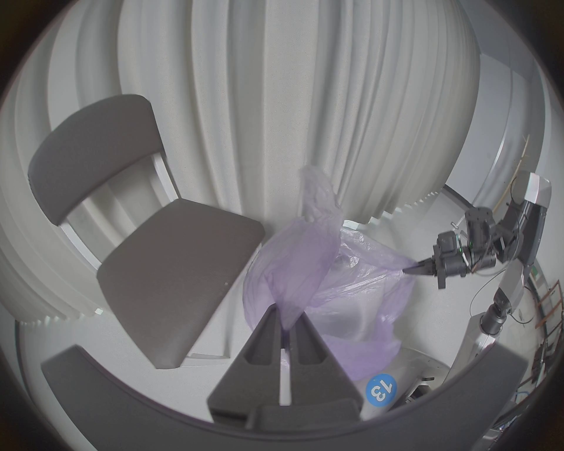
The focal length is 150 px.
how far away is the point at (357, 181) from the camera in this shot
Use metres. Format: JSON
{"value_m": 0.709}
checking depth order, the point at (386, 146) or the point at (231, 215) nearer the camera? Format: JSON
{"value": "point at (231, 215)"}
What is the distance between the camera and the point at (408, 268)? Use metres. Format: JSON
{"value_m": 0.224}
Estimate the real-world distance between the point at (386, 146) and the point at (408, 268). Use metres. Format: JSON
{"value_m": 0.713}
